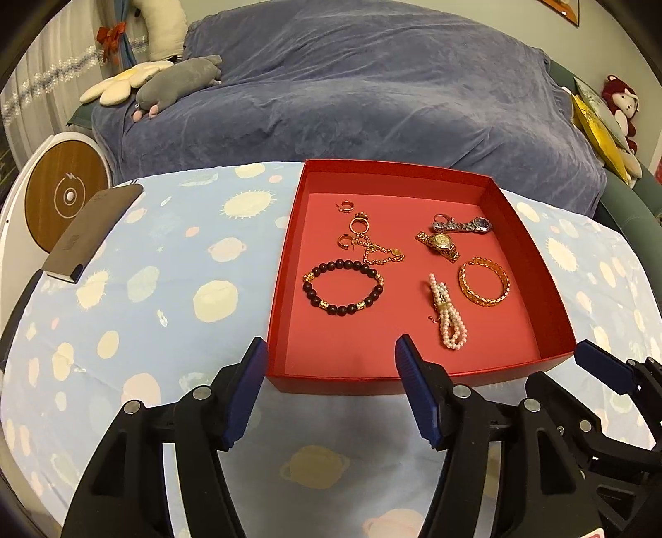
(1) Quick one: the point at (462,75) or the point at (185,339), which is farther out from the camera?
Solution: The more distant is the point at (462,75).
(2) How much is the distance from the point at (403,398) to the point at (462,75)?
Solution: It comes to 125.4 cm.
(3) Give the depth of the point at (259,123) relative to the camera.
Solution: The depth is 67.3 cm.
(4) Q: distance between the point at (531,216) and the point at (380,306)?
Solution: Approximately 31.7 cm.
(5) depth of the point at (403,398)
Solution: The camera is 16.9 cm from the point at (403,398).
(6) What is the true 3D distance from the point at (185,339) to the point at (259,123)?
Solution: 72.7 cm
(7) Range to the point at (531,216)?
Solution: Depth: 31.1 cm.
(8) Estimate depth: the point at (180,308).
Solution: I'd estimate 21.0 cm.
